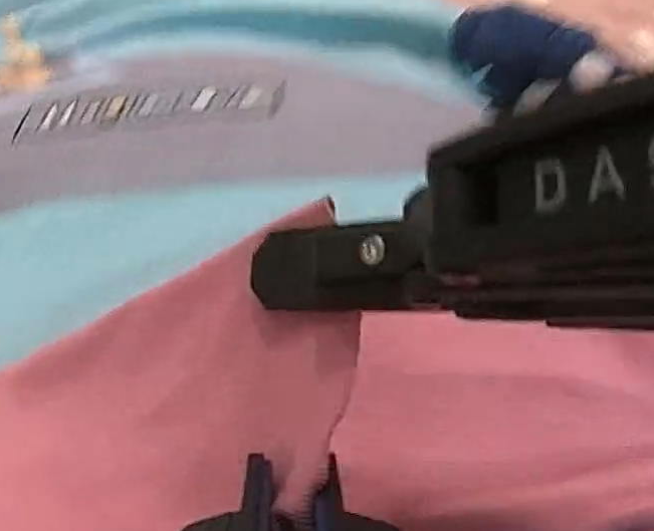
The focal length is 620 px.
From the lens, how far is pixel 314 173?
295 mm

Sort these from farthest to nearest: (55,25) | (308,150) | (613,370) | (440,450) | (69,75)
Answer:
(55,25)
(69,75)
(308,150)
(613,370)
(440,450)

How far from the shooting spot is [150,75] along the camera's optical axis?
379mm

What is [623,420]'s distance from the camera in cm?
19.7

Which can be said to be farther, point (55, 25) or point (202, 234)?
point (55, 25)

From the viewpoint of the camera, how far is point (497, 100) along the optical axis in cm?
45.4

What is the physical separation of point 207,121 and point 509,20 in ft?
0.826

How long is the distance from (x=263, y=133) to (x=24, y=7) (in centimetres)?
30.2

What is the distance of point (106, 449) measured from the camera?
0.152 m

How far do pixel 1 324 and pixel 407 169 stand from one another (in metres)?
0.202

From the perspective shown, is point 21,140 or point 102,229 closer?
point 102,229

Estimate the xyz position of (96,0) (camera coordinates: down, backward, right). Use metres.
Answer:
(-0.224, -0.456, -0.186)

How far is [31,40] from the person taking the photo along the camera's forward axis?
421mm

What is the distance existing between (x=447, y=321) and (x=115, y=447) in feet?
0.403

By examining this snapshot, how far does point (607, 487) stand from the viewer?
0.561ft

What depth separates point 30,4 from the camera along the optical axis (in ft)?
1.495

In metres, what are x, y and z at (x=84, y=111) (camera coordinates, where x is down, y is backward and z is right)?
(-0.097, -0.352, -0.147)
